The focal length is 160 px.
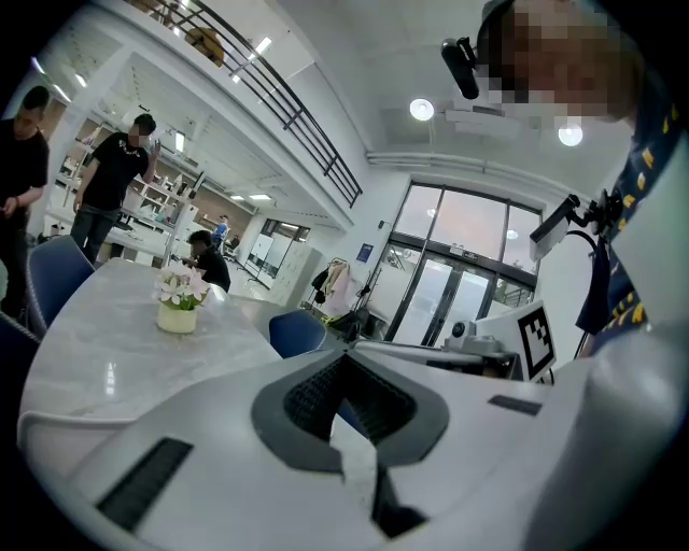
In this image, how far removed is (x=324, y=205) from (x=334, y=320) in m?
2.477

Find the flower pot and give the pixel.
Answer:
(173, 314)

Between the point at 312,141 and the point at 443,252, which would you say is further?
the point at 443,252

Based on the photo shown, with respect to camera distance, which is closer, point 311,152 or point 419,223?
point 311,152

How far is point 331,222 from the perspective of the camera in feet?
14.289

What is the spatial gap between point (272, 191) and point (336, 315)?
3.616 meters

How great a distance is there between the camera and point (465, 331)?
0.148 metres

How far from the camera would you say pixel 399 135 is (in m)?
3.257

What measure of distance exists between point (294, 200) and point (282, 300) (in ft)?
8.934

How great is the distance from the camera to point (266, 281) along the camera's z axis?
481.6 cm

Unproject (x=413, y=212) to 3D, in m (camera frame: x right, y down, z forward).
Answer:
(1.740, -1.478, 3.705)

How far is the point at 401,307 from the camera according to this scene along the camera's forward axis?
3.365m

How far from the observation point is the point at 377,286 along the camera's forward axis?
3.651m

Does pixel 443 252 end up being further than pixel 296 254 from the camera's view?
No

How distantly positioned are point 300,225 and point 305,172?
2427 millimetres

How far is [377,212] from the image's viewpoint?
154.55 inches

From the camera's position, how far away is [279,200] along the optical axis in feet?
14.570

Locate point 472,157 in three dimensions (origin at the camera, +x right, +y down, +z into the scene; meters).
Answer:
(2.968, -2.652, 2.699)
